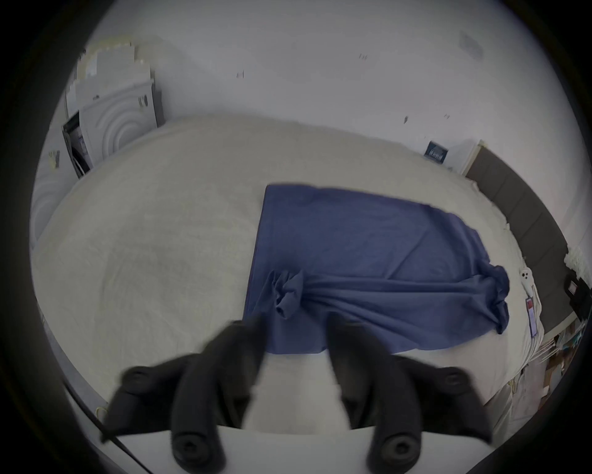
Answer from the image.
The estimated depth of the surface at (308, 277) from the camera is 0.232 meters.
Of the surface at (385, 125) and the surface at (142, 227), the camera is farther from the surface at (385, 125).
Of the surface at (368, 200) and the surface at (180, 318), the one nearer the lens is the surface at (180, 318).
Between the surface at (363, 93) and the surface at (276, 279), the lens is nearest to the surface at (276, 279).
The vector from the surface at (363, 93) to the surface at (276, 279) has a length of 1.048 meters.
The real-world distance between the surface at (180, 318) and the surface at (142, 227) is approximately 0.199 meters.
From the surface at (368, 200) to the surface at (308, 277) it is 0.235 meters.
